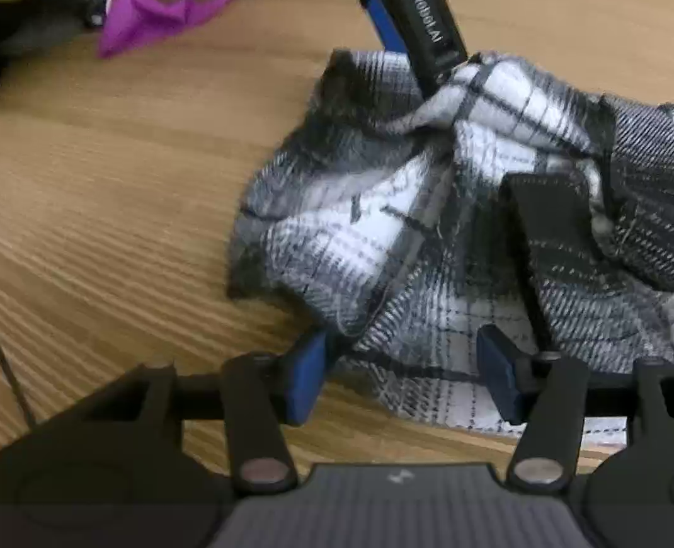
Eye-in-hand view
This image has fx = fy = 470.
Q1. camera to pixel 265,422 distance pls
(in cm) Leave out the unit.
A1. 7.7

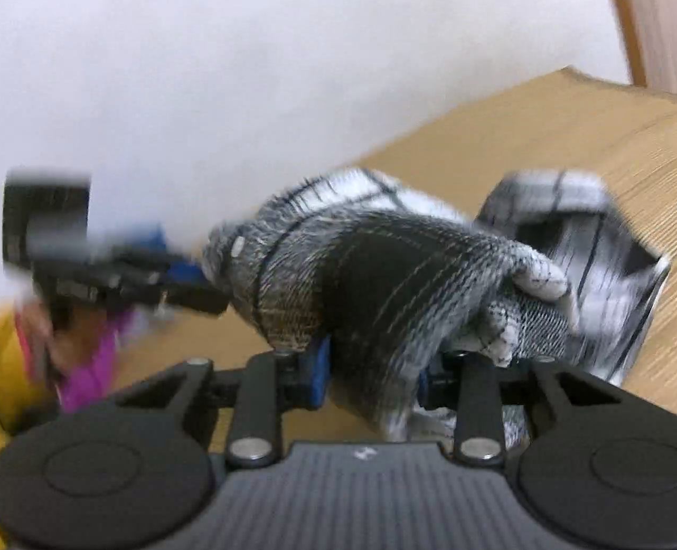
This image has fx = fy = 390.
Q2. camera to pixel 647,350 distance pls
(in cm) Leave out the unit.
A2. 24.1

